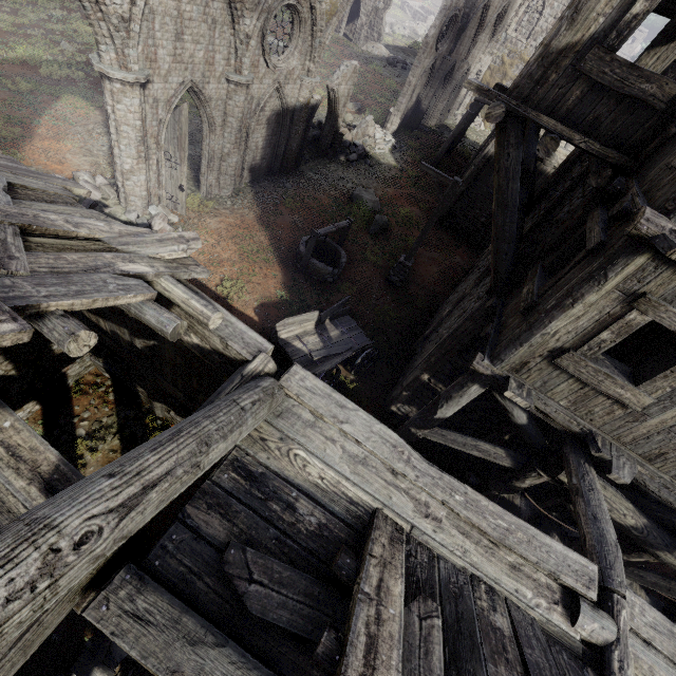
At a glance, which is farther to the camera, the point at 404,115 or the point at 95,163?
the point at 404,115

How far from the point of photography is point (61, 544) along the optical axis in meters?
1.56

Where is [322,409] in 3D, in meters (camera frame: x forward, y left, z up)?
(4.09, 0.19, -0.86)

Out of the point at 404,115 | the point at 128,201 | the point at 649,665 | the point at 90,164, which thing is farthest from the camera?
the point at 404,115

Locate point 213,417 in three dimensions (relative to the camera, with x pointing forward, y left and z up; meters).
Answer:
(2.81, 1.03, -0.66)

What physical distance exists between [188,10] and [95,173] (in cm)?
691

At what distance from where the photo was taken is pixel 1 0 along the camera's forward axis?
19016 millimetres

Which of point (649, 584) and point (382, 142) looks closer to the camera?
point (649, 584)

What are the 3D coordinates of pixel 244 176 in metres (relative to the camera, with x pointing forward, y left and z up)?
(15.12, 4.18, 7.21)

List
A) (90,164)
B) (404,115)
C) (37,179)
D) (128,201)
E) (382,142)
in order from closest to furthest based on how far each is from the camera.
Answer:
(37,179) < (128,201) < (90,164) < (382,142) < (404,115)

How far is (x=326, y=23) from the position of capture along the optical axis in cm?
1305

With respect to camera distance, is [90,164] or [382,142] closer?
[90,164]

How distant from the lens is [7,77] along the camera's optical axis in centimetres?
1505

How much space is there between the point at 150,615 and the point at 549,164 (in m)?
19.9

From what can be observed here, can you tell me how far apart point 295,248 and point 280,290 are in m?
2.55

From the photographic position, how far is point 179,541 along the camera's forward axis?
298 cm

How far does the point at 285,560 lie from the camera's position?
3.15 meters

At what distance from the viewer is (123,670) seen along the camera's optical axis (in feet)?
19.3

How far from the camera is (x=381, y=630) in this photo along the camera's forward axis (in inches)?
90.3

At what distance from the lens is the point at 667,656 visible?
3654mm

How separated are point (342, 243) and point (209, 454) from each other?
1254 centimetres

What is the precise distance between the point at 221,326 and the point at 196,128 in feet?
58.2

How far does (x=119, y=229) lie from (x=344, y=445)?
389cm
